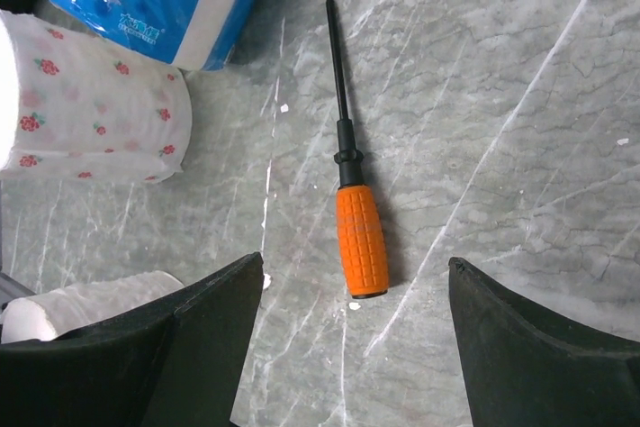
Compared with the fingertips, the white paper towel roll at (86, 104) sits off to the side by 18.1 cm left.
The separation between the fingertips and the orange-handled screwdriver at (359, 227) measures 7.1 cm.
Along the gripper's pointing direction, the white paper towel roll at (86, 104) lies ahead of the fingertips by 13.8 cm.
